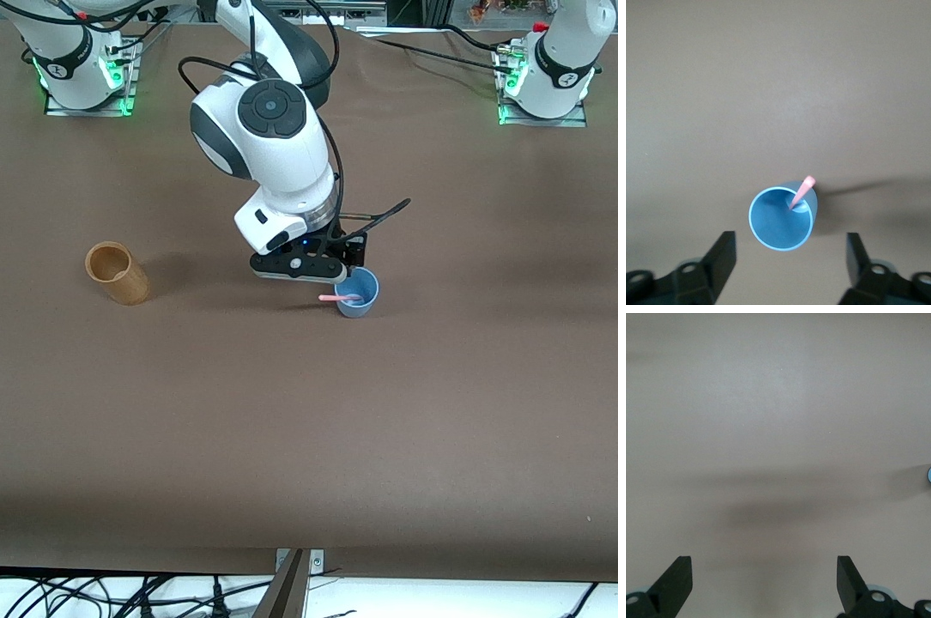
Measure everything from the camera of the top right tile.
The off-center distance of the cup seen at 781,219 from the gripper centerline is 3 cm left.
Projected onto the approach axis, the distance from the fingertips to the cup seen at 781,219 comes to 19 cm.
